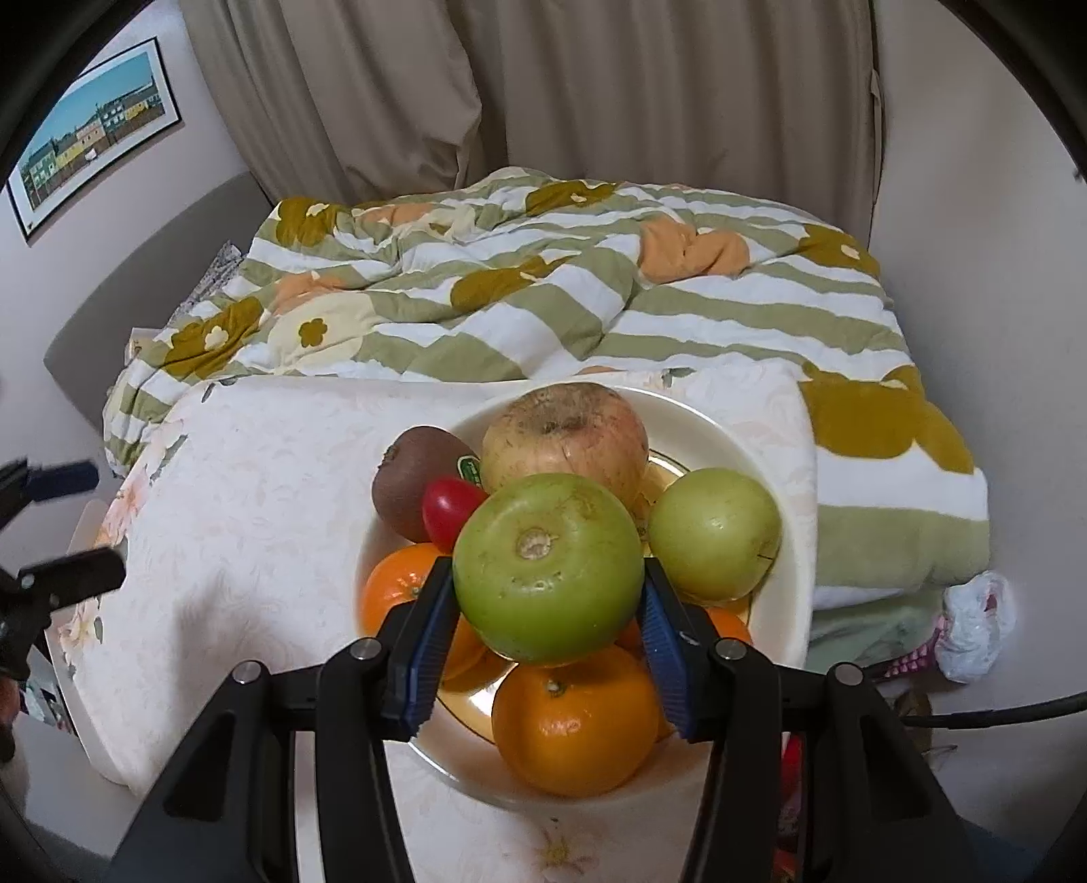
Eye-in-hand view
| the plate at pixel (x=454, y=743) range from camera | 138 mm |
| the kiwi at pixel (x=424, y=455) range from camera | 172 mm |
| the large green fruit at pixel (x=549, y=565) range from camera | 95 mm |
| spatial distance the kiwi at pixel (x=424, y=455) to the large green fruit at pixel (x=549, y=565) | 97 mm |
